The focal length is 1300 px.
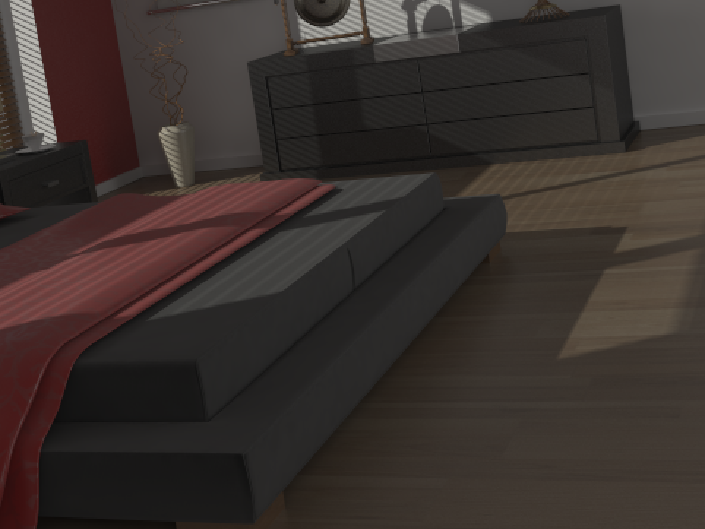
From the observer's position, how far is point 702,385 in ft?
9.70

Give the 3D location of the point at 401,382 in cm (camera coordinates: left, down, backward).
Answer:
(-12, 29, -324)

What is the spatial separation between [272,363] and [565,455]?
0.66 metres

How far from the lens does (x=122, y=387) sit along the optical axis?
8.64 feet

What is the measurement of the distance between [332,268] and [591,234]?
4.66ft

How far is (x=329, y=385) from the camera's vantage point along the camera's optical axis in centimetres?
280

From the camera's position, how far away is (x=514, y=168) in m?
5.80

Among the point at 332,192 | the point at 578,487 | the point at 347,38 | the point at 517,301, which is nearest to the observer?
the point at 578,487

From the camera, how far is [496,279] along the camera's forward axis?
4038mm

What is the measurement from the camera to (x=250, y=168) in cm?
693

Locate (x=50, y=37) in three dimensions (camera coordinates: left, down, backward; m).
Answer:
(1.53, -1.15, -6.42)

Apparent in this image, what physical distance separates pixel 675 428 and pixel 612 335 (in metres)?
0.65

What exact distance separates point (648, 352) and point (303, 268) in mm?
844

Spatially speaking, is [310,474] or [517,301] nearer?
[310,474]

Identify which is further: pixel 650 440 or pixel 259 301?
pixel 259 301

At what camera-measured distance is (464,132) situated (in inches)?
236

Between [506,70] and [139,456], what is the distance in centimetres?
378

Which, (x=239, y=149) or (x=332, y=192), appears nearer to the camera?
(x=332, y=192)

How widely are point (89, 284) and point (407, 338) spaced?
81 cm

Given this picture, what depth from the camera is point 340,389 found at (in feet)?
9.34

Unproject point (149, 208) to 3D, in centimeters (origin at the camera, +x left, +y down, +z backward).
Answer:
(66, -18, -421)

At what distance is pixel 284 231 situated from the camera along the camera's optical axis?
12.0 ft

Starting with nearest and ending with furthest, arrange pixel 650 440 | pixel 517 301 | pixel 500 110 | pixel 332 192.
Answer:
pixel 650 440
pixel 517 301
pixel 332 192
pixel 500 110
